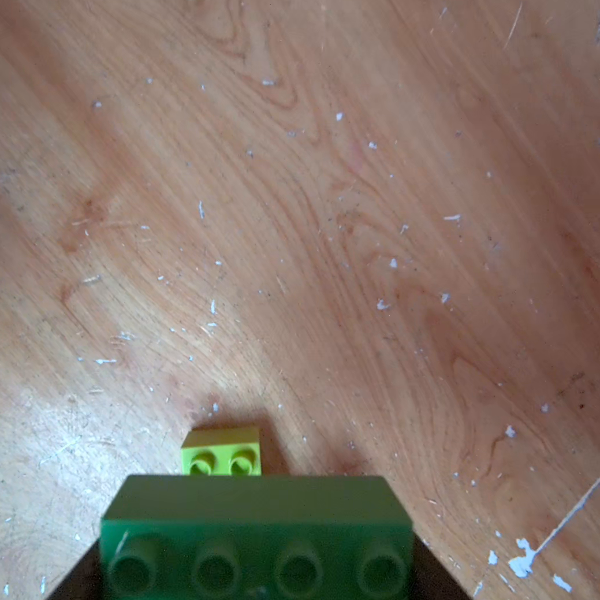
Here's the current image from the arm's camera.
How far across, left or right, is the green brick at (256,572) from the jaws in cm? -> left by 0.1cm
